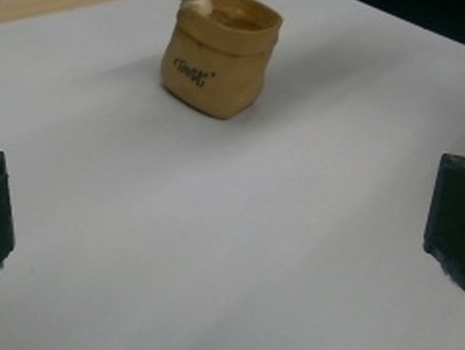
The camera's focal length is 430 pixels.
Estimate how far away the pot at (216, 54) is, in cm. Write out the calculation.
True size: about 7.7 cm
Opposite edges: (172, 35), (274, 46)
Size in pixels = sqrt((274 - 172)^2 + (46 - 35)^2) = 103 px
Distance = focal length * true size / size in pixels = 430 * 7.7 / 103 = 32.1 cm
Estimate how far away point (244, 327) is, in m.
0.211
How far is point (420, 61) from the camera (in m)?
0.492
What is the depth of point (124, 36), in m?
0.425
